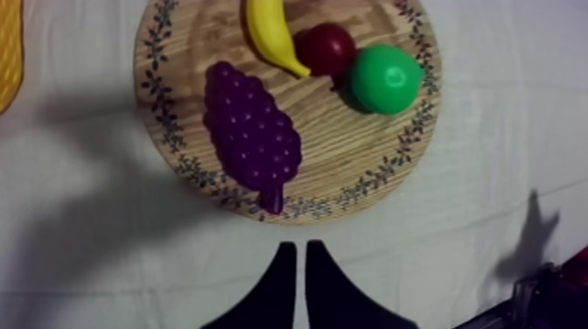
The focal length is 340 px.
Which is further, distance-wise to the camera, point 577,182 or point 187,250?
point 577,182

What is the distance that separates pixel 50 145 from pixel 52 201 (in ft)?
0.191

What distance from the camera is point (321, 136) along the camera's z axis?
0.343 m

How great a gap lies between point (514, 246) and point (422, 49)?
0.323m

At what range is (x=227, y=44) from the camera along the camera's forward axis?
0.317 meters

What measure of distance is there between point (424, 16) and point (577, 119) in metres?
0.386

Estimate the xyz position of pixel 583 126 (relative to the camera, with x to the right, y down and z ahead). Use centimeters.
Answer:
(54.3, -7.7, 45.9)

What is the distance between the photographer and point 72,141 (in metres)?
0.288

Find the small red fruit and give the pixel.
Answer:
(326,47)

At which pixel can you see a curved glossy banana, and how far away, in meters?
(271, 36), 0.298 meters

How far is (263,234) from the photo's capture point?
338mm

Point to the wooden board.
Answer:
(350, 152)

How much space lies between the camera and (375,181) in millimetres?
351

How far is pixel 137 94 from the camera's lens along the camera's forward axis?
29.4 centimetres

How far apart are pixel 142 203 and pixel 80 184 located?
7.1 centimetres

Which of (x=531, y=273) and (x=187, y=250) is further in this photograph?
(x=531, y=273)

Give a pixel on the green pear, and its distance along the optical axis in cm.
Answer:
(386, 80), 29.7 cm

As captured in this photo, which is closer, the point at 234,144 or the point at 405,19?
the point at 234,144

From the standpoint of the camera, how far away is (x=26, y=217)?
27.8cm

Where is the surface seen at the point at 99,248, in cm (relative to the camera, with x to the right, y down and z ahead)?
(-20.0, 8.3, 30.0)

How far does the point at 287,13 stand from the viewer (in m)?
0.328
